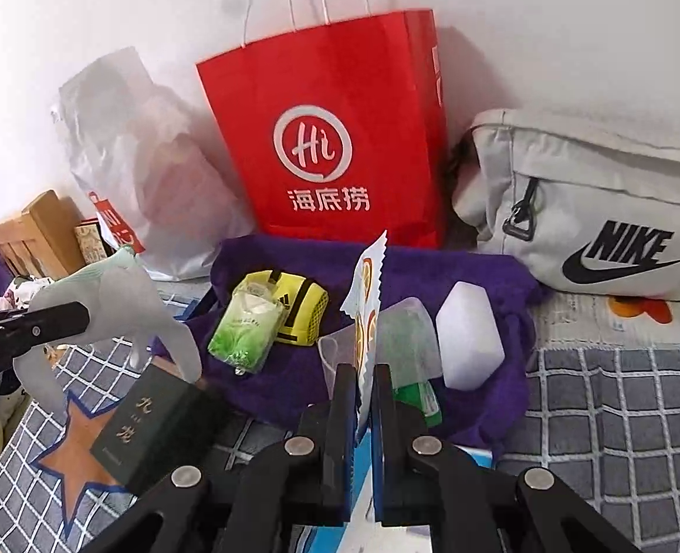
* **farther item, the checked cover at (647, 411) vs the grey bag at (612, 212):** grey bag
* **farther item, the yellow pouch at (305, 307) vs the dark green box at (149, 423):** yellow pouch
* **farther item, the green packet at (242, 330) vs the white block at (469, 335):** green packet
